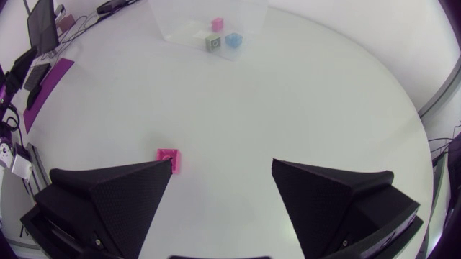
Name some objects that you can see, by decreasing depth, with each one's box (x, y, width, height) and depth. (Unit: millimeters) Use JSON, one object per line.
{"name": "gray cube", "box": [205, 34, 16, 18], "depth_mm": 327}
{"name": "light blue block", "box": [225, 33, 18, 15], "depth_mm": 298}
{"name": "clear plastic bin", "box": [148, 0, 120, 60], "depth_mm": 277}
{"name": "pink plastic cube", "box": [212, 18, 12, 14], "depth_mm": 271}
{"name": "pink plastic cube", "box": [156, 149, 25, 24], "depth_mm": 223}

